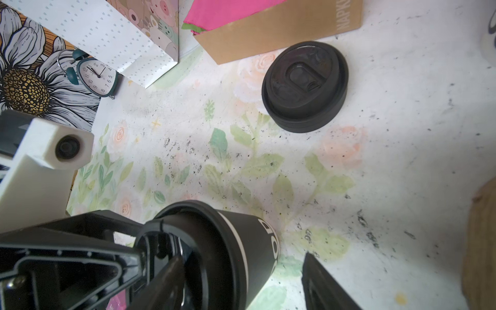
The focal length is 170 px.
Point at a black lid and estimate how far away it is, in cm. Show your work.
Location: (305, 80)
Edges: (263, 80), (345, 93)
Apparent size = √((345 - 263)² + (93 - 80)²) = 83 px
True size ≈ 8.4 cm
Distance from the camera = focal length × true size / apparent size = 170 × 8.4 / 83 = 17.2 cm
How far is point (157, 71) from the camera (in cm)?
36.4
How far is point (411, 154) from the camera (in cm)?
15.5
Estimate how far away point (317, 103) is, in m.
0.166
